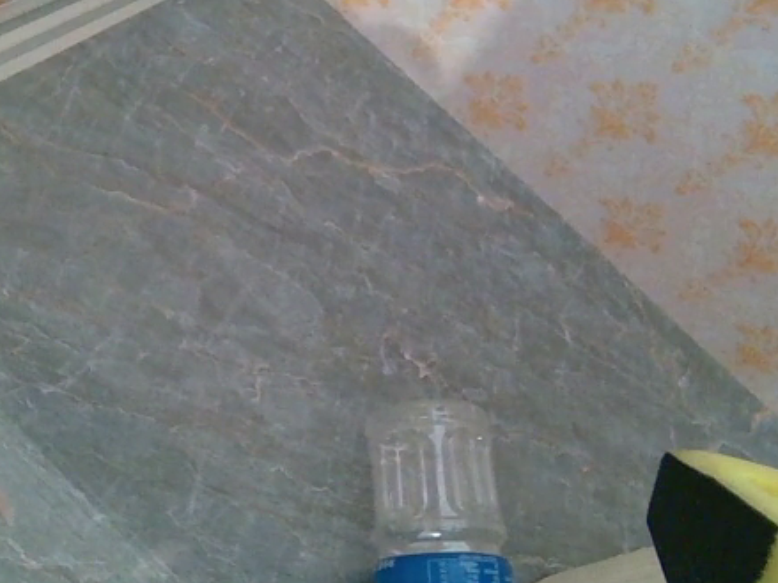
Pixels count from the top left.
**I'm trying to aim at the blue-labelled bottle at (442, 576) — tell me the sideways and up/down shift.**
I'd say 5.9 cm right and 19.2 cm down.

**How far does the TCP still need to travel forward to reach the level of the blue-labelled bottle at (442, 576)?**
13.6 cm from the fingertips.

